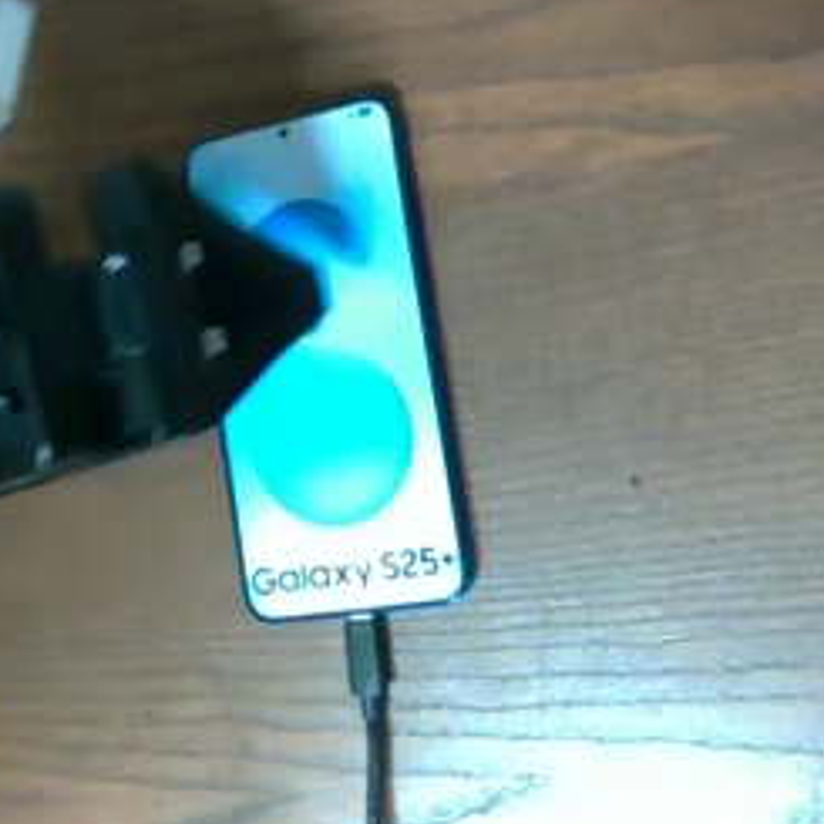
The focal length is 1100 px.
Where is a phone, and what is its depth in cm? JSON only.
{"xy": [338, 428], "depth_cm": 33.8}
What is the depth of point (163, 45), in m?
0.371
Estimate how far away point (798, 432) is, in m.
0.308
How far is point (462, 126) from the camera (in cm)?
34.0
